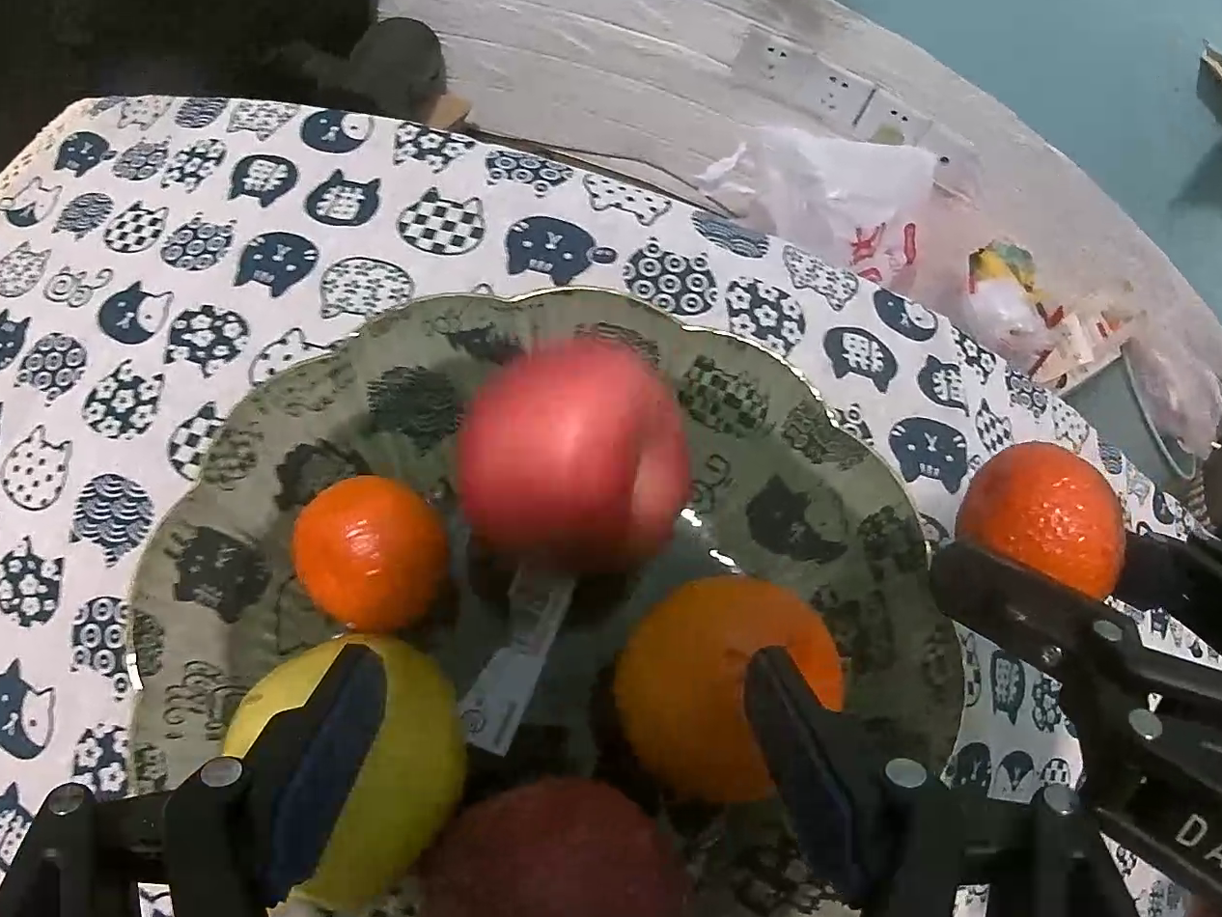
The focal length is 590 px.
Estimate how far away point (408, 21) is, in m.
0.591
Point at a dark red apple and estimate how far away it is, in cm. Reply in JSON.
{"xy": [566, 898], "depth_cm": 10.5}
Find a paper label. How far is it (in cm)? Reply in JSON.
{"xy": [517, 666], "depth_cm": 19.0}
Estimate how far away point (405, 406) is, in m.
0.221
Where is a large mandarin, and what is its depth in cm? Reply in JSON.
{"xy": [1043, 516], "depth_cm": 9.8}
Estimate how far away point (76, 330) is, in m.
0.203
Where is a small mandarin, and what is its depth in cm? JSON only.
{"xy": [370, 552], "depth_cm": 15.6}
